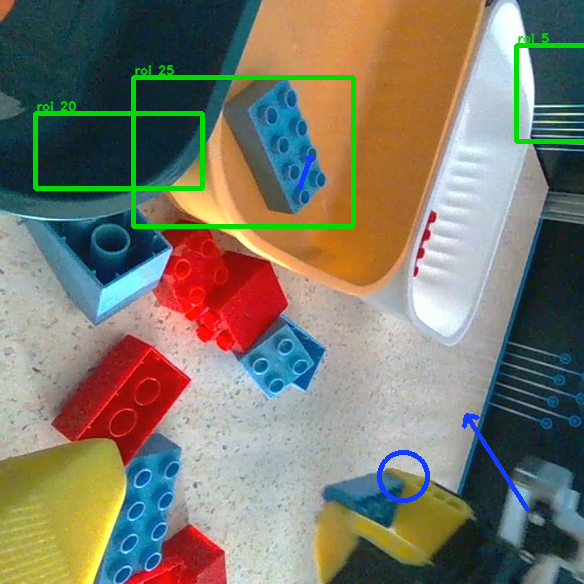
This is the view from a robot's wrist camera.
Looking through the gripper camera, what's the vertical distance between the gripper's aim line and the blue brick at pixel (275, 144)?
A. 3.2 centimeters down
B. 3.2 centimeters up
B
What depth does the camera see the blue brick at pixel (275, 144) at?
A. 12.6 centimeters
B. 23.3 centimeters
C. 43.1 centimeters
B
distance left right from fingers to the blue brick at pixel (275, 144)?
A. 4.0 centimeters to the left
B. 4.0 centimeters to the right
A
